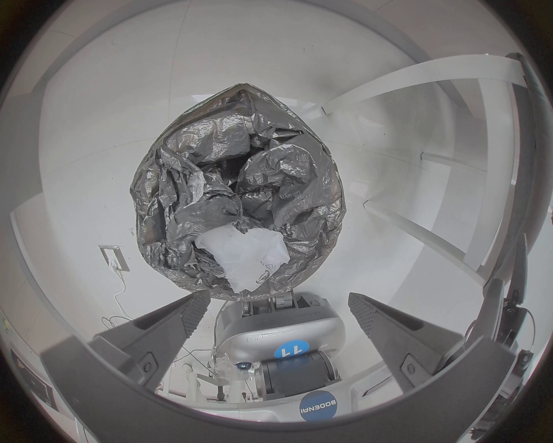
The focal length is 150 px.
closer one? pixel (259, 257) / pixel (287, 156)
Pixel (287, 156) is nearer.

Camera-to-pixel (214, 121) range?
Estimated at 10.7 centimetres.

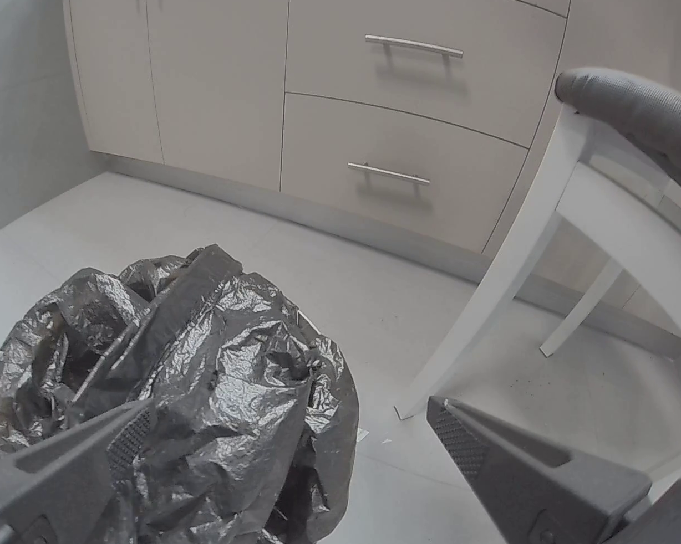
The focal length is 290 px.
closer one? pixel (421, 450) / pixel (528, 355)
Pixel (421, 450) is nearer.

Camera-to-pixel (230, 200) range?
Estimated at 76.6 centimetres.

